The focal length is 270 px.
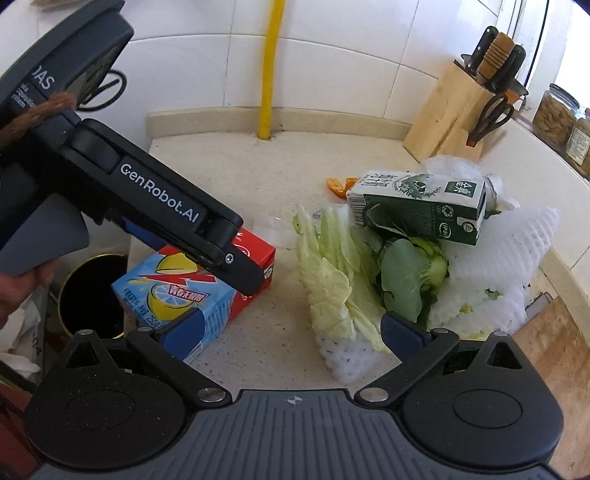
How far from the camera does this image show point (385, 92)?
1.554ft

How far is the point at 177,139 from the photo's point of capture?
0.392 metres

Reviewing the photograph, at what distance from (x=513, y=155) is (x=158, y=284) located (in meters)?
0.562

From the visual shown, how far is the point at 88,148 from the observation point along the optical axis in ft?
0.264

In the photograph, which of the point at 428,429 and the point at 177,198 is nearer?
the point at 428,429

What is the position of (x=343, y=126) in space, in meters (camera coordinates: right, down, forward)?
(0.094, -0.241, 0.494)

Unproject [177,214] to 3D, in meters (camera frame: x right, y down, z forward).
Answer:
(-0.048, -0.015, 0.105)

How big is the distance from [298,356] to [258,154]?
297mm

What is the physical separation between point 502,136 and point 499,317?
0.410 meters

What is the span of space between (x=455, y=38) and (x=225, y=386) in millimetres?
720

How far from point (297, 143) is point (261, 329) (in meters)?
0.336

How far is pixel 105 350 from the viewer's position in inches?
2.62

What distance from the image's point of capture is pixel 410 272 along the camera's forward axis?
0.606ft

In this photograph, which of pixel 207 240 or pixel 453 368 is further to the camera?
pixel 207 240

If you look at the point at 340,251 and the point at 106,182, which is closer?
the point at 106,182

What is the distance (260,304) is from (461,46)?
0.671 meters

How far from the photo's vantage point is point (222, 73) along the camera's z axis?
0.365m

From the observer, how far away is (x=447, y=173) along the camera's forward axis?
0.879 feet

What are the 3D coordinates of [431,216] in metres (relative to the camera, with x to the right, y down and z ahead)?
(0.118, -0.030, 0.219)

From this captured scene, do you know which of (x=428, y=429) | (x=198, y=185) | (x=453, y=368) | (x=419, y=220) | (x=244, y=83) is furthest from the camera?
(x=244, y=83)

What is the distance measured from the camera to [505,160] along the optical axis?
0.384 m

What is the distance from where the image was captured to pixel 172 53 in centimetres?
31.1

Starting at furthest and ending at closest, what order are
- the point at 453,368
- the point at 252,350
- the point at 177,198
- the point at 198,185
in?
the point at 198,185
the point at 252,350
the point at 177,198
the point at 453,368
